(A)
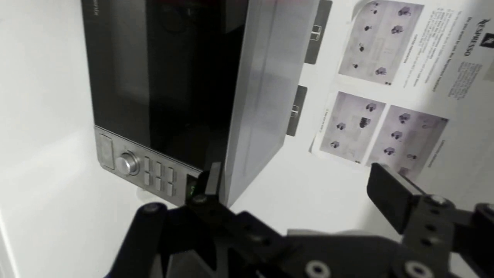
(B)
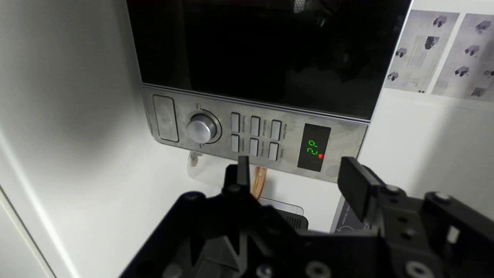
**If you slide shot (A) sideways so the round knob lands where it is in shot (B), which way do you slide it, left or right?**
right

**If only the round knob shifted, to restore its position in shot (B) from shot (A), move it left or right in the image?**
right

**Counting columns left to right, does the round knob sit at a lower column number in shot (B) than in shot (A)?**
no

